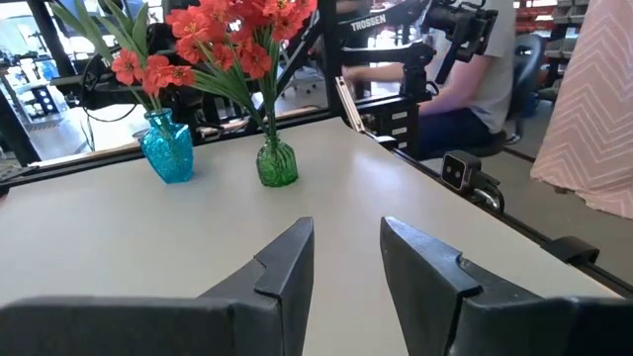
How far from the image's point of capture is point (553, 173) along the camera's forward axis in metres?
1.855

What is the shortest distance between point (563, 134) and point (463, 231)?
1.871m

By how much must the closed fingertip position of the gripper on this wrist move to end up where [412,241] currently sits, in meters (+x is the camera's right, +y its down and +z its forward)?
(0.014, -0.003, -0.026)

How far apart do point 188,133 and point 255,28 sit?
0.969ft

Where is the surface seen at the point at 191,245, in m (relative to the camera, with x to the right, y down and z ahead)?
(-0.164, 0.083, 0.411)

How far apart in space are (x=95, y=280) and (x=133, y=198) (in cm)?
20.5

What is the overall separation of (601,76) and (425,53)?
4.495 feet

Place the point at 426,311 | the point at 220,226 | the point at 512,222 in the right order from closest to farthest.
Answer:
the point at 426,311
the point at 512,222
the point at 220,226

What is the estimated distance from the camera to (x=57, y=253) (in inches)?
16.77

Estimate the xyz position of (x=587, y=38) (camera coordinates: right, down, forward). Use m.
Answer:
(1.347, -0.719, 1.593)

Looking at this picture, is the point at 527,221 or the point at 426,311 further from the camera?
the point at 527,221

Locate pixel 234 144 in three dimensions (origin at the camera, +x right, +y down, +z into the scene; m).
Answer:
(-0.191, -0.083, 0.730)

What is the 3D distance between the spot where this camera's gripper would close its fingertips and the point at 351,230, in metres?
0.298

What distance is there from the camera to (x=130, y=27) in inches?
16.75

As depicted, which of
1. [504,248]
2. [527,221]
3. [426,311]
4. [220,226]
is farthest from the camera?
[527,221]

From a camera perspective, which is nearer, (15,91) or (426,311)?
(426,311)

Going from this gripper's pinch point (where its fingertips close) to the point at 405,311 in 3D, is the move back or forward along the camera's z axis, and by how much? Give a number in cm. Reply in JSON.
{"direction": "back", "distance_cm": 2.4}

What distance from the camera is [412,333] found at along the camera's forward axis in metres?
0.080

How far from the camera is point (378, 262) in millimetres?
348

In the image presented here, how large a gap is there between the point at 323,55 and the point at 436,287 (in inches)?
29.11

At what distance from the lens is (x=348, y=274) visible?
336 mm

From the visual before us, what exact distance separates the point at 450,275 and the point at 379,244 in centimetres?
31.5

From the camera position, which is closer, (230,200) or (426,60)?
(230,200)

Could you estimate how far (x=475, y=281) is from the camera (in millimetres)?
63

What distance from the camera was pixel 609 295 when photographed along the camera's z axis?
0.279 metres

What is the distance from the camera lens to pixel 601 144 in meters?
1.630

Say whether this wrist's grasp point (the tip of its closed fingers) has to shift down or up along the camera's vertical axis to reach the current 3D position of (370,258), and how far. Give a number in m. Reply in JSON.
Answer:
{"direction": "down", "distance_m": 0.067}
